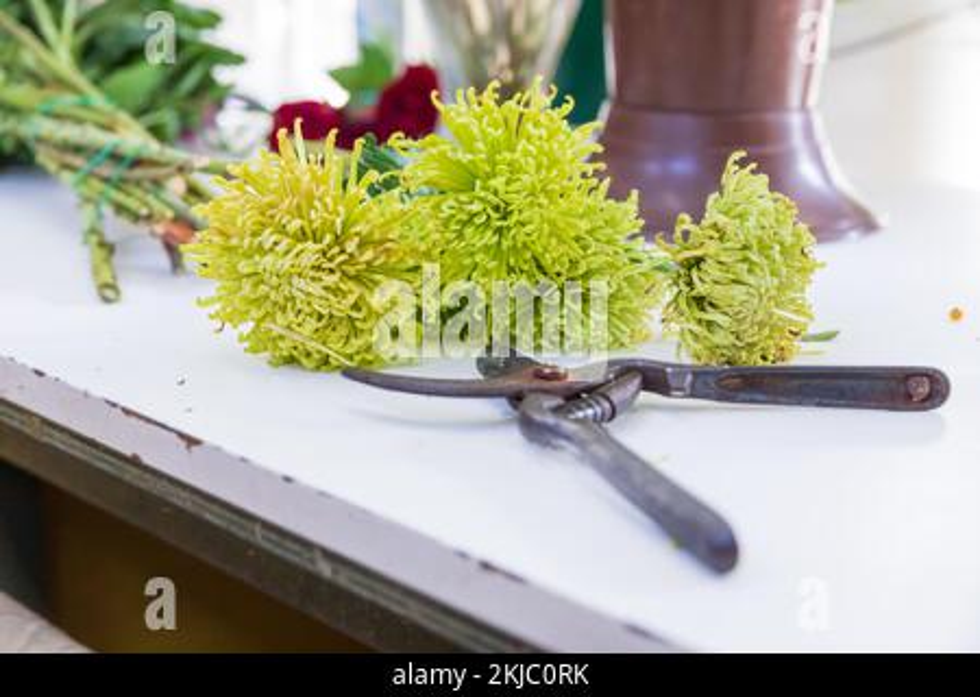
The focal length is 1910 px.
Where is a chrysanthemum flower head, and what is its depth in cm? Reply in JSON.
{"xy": [528, 205], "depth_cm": 72.1}
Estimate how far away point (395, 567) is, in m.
0.633
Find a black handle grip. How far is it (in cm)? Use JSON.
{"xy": [824, 386], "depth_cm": 70.1}
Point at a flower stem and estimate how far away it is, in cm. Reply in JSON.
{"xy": [101, 255], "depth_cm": 91.3}
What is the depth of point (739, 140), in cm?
95.7
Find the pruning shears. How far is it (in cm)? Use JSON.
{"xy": [619, 390], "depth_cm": 68.6}
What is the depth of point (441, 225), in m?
0.734
